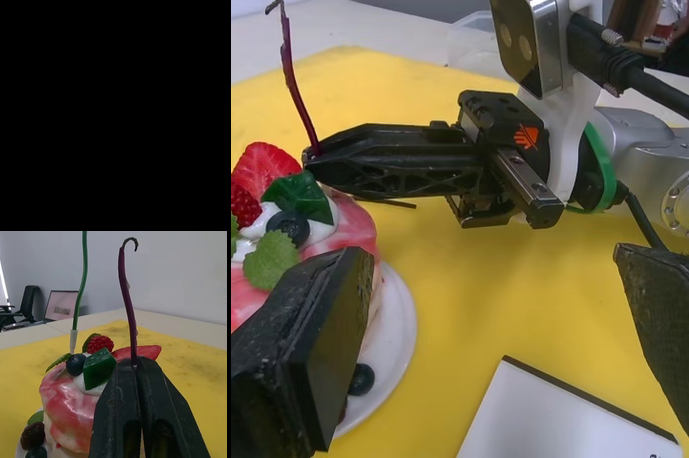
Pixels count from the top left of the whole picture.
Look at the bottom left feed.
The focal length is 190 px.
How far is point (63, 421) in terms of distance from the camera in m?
0.11

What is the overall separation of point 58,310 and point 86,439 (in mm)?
1070

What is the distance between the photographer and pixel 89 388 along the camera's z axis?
4.38 inches

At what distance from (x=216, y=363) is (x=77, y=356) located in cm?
25.3

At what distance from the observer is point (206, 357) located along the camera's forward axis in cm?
31.1

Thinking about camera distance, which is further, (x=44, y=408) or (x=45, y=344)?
(x=45, y=344)

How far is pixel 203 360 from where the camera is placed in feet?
0.99

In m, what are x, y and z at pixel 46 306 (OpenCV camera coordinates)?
(-0.425, -0.241, 1.186)

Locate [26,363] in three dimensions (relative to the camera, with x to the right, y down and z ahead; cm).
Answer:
(-14.2, 3.1, 30.2)

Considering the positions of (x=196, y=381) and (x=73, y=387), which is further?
(x=196, y=381)

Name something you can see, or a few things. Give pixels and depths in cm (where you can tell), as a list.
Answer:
- reddish-brown candle [128,302]: 9.4 cm
- green candle [82,283]

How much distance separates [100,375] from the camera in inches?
4.38

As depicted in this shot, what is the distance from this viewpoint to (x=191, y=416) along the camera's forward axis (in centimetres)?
6.1

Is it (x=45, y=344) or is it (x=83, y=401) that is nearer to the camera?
(x=83, y=401)

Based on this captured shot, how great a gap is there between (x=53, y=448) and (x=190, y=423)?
0.10 meters

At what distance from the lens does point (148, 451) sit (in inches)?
2.41

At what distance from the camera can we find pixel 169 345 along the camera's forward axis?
0.37 meters
